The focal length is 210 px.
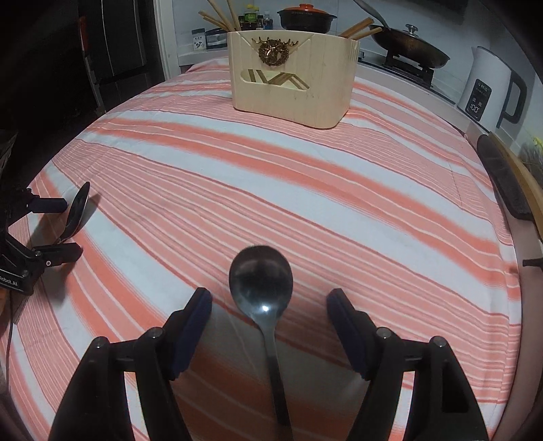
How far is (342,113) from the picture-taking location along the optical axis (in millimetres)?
237

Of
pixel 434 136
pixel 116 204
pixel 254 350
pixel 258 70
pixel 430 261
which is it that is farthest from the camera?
pixel 434 136

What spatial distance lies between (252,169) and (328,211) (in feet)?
0.258

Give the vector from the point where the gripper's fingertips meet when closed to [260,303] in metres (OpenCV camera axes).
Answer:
(-0.005, -0.001, -0.027)

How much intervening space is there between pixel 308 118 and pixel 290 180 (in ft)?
0.381

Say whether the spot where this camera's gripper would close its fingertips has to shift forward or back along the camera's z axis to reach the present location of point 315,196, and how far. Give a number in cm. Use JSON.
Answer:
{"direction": "forward", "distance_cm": 3.4}

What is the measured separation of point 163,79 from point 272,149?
81.2 cm

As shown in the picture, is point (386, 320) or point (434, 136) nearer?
point (386, 320)

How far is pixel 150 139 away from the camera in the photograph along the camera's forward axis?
22.6 cm

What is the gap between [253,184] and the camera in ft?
0.561

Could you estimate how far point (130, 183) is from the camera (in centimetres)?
17.9

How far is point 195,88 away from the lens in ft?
1.132

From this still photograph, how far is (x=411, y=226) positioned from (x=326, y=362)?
127 millimetres

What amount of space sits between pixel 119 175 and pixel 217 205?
0.141m

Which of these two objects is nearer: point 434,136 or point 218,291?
point 218,291

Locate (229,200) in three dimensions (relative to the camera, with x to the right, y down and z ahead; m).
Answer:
(-0.030, -0.027, 0.161)

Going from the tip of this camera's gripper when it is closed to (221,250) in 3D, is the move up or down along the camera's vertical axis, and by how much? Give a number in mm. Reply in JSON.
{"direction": "up", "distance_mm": 26}

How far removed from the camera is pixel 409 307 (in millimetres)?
110

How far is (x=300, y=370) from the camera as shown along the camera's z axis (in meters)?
0.095

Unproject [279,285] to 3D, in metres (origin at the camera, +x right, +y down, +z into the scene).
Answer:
(0.006, 0.026, 0.104)

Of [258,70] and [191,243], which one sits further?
[258,70]

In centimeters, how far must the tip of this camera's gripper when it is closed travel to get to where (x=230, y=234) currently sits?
4.7

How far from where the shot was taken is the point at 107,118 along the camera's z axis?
321mm

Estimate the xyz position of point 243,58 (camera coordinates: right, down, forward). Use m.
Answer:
(-0.031, -0.222, 0.192)

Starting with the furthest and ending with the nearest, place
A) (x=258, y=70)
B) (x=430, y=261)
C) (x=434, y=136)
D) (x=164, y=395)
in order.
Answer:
(x=434, y=136), (x=258, y=70), (x=430, y=261), (x=164, y=395)

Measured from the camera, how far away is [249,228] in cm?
14.6

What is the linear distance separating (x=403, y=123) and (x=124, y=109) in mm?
574
